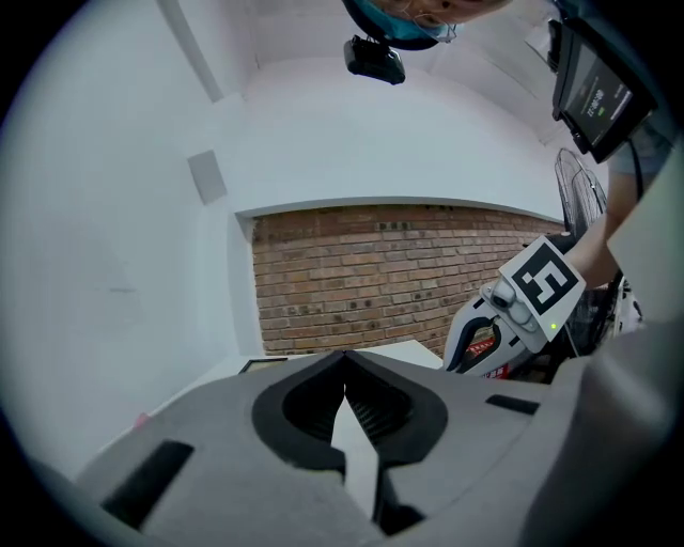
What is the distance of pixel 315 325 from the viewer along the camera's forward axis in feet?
2.651

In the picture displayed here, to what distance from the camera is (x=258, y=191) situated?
67.8cm

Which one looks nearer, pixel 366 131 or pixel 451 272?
pixel 366 131

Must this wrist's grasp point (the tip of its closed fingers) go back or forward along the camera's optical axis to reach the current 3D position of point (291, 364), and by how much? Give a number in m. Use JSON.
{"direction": "back", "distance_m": 0.028}

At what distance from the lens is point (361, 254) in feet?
2.771

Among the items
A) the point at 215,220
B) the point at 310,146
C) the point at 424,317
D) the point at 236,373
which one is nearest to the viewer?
the point at 236,373

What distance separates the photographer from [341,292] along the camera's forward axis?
827 millimetres

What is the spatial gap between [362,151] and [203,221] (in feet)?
2.827

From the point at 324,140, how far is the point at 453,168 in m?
0.773

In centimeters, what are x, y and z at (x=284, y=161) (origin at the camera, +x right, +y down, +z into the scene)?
(-28.7, -56.8, 68.9)

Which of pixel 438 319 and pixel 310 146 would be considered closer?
pixel 310 146

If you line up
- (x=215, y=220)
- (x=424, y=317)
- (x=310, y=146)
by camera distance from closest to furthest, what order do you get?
(x=215, y=220) → (x=310, y=146) → (x=424, y=317)

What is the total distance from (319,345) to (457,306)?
2.814 ft

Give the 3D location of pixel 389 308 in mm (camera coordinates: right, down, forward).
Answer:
(256, 183, 836)

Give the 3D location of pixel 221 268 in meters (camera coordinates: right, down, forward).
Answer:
(-0.519, -0.025, 0.602)

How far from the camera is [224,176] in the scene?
0.574 meters

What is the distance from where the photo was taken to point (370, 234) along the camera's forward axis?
0.854 m

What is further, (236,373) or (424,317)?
(424,317)

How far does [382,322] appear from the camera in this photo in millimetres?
829

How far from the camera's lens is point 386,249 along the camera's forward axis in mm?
854

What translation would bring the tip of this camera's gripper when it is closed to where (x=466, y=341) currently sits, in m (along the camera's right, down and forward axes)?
(0.159, 0.037, 0.065)

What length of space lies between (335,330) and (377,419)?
0.775 metres

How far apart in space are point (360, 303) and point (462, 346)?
2.175 feet

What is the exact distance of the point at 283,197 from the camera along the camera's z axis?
2.253 feet

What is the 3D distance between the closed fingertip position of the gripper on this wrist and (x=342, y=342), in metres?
0.764

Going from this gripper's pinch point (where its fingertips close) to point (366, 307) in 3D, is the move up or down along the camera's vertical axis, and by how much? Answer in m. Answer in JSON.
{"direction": "down", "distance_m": 0.119}

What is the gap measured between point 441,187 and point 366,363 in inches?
39.49
